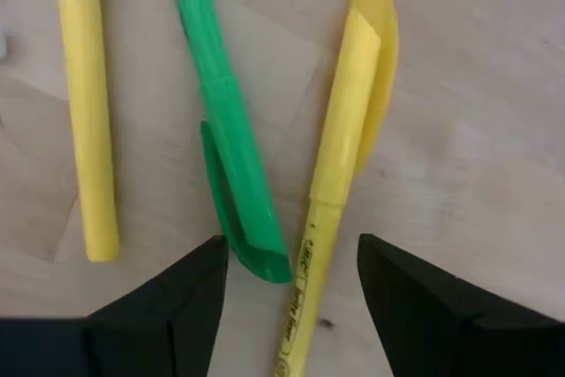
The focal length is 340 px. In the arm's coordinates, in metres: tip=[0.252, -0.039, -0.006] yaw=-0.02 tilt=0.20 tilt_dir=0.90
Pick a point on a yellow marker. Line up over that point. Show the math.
Yellow marker: at (323, 220)
Spot straight below the gripper: (290, 247)
Gap right in the picture ≈ 0.010 m
Gap up in the picture ≈ 0.009 m
Picture right, in the arm's axes = (cos(yaw), sin(yaw)) = (cos(-0.02), sin(-0.02)) = (1.000, -0.020)
Picture up, in the arm's axes = (-sin(yaw), cos(yaw)) = (0.020, 1.000)
Move = gap right × picture right + gap up × picture up = 0.010 × (1.000, -0.020) + 0.009 × (0.020, 1.000) = (0.010, 0.009) m
New position = tip + move = (0.252, -0.039) + (0.010, 0.009) = (0.262, -0.030) m
Length of the move = √(0.010² + 0.009²) = 0.013 m
Already lined up (within 0.02 m)? 0.013 < 0.02, so yes
